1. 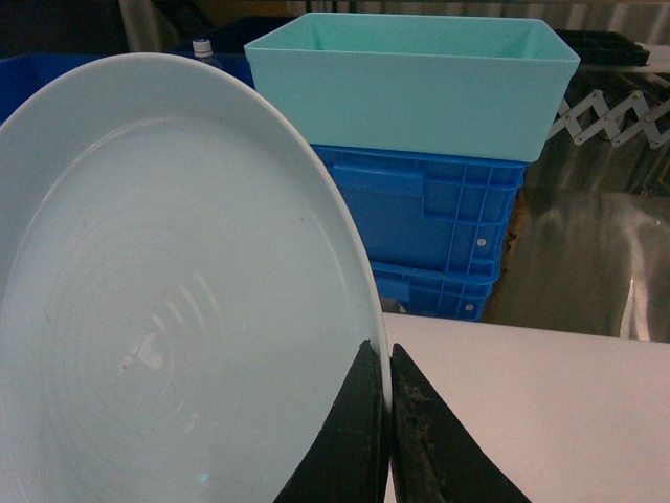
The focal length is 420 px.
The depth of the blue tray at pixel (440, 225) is 510 mm.
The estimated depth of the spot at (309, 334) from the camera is 110 mm.
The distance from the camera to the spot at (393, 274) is 567 mm.
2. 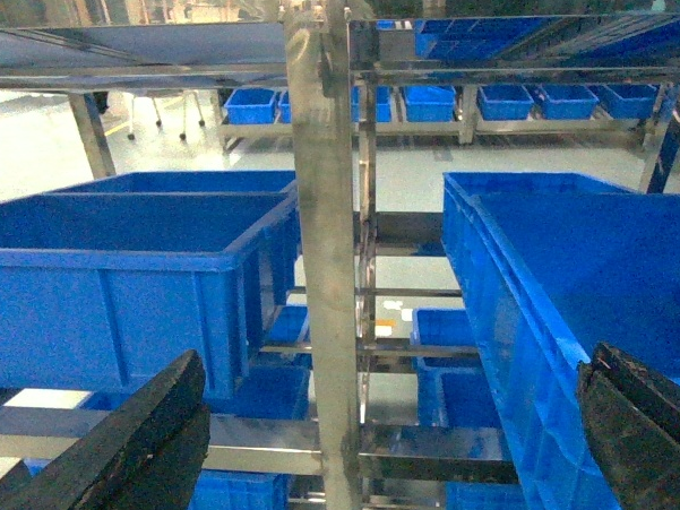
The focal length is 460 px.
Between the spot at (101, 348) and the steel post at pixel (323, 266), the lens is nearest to the steel post at pixel (323, 266).
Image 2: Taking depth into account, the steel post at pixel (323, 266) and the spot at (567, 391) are 184 mm apart.
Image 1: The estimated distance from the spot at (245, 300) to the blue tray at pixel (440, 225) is 420 mm.
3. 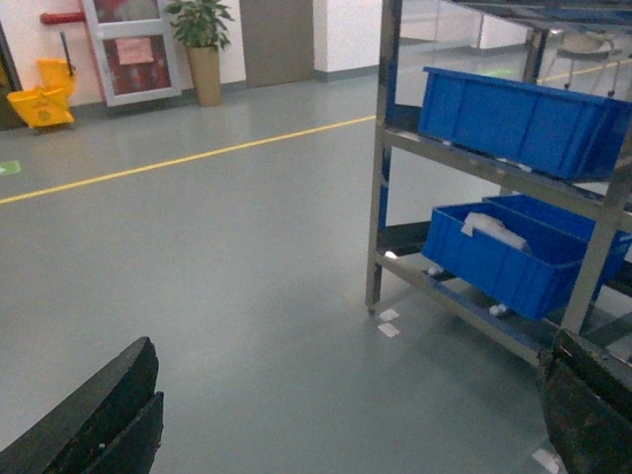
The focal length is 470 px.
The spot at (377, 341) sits 1548 mm from the camera.
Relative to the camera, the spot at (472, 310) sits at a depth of 1269 mm.
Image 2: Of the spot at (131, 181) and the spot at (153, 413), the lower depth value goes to the spot at (153, 413).
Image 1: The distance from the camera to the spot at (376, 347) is 90 mm.
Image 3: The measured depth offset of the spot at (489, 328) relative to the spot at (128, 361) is 1128 mm.
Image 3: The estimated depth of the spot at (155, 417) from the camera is 96 mm.
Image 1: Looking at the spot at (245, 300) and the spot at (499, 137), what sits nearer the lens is the spot at (245, 300).
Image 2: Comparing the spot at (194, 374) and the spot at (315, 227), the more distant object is the spot at (315, 227).
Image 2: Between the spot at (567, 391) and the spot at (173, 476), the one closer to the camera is the spot at (173, 476).
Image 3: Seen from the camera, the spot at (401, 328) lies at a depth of 1600 mm.
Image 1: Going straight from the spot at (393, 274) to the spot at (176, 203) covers 453 mm.
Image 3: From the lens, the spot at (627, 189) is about 849 mm away.
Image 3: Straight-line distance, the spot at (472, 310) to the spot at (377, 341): 387 mm.
